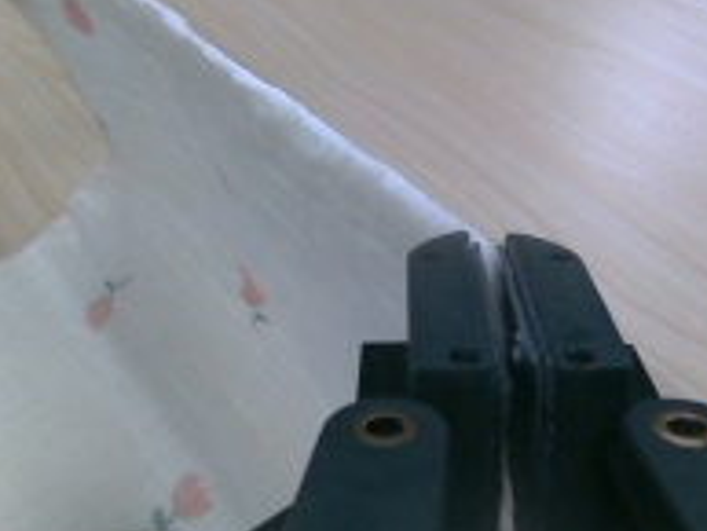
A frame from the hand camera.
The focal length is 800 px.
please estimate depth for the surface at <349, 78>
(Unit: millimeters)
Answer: Approx. 455 mm.
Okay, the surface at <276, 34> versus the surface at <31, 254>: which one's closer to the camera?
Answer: The surface at <31, 254>.
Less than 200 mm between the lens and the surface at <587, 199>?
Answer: No.
